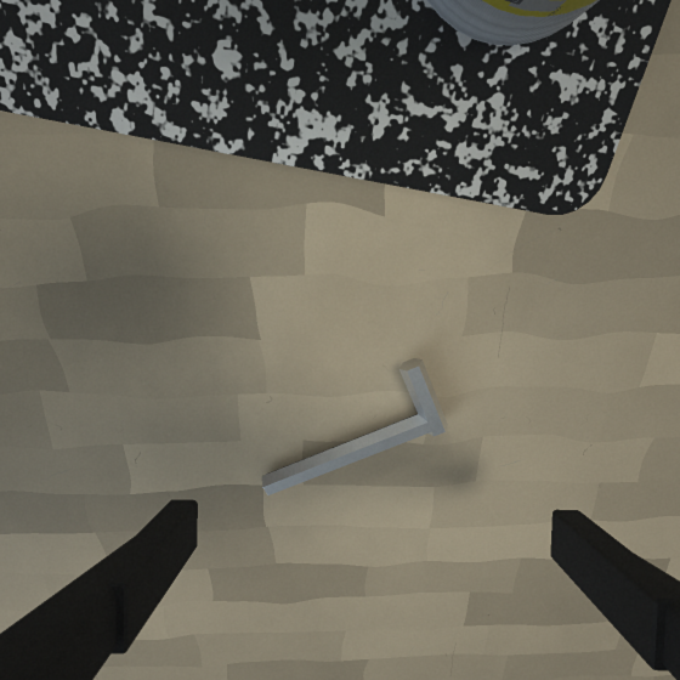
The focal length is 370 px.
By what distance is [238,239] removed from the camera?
11.2 centimetres

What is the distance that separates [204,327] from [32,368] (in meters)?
0.06

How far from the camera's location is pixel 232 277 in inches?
4.55

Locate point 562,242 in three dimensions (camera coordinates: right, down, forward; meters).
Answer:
(0.070, -0.031, 0.115)

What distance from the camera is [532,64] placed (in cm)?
9.9

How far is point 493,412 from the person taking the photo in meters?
0.13

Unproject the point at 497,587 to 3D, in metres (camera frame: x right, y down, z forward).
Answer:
(0.070, 0.110, 0.163)

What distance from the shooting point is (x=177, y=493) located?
141mm

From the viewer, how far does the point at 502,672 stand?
0.18m

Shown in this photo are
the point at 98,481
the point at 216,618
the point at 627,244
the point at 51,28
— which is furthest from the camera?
the point at 216,618

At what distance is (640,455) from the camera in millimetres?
143

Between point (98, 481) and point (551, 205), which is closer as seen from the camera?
point (551, 205)

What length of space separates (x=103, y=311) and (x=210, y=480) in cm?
7.1

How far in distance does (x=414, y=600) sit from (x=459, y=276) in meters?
0.14

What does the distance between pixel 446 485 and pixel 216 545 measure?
0.10m

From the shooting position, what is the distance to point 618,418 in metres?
0.14

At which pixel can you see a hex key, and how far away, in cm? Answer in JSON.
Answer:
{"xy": [373, 440], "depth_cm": 12.9}

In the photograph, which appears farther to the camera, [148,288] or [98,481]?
[98,481]
